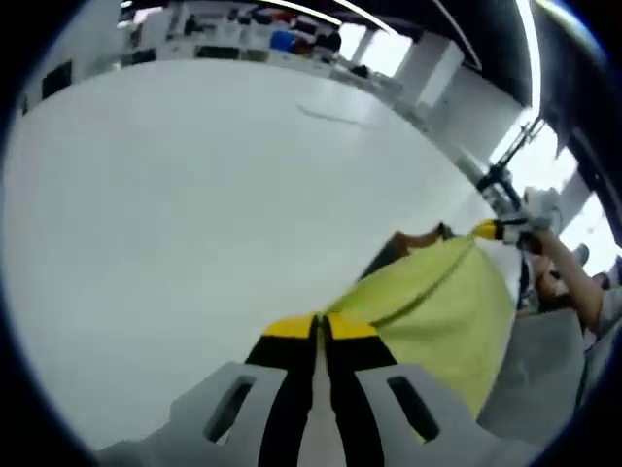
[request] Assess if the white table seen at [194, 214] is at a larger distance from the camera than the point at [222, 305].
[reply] Yes
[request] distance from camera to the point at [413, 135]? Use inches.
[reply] 27 in
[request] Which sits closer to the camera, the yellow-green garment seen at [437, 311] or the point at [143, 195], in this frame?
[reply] The point at [143, 195]
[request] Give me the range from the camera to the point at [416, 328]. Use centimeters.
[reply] 15 cm
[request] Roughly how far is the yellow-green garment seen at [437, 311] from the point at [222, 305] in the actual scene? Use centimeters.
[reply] 19 cm
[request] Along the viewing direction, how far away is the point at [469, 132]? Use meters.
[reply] 3.30 m
